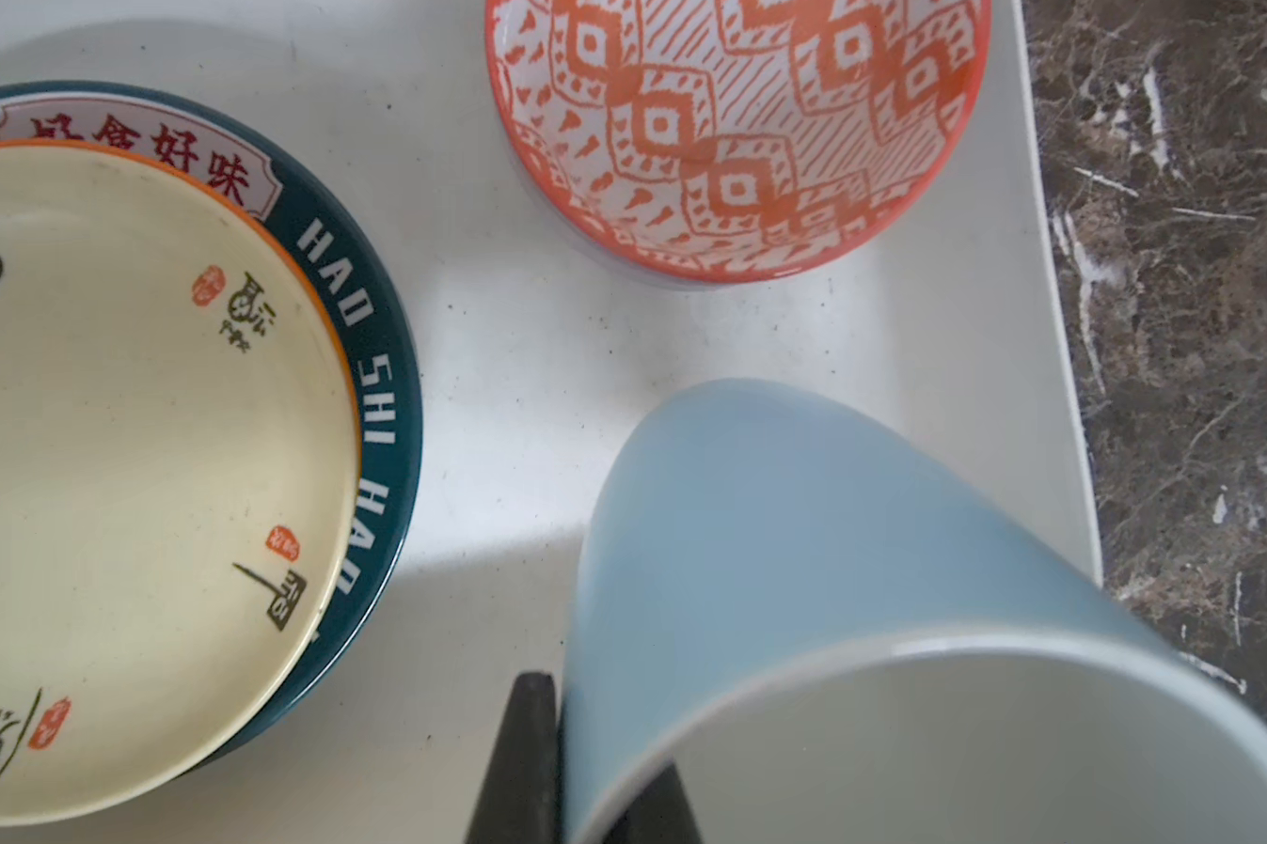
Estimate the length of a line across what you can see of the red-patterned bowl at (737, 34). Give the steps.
Real size ≈ 11.7 cm
Edges: (484, 36), (990, 36)
Apparent size = 990 - 484 = 506 px
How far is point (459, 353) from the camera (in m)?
0.22
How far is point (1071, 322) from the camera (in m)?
0.25
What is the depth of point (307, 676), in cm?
17.9
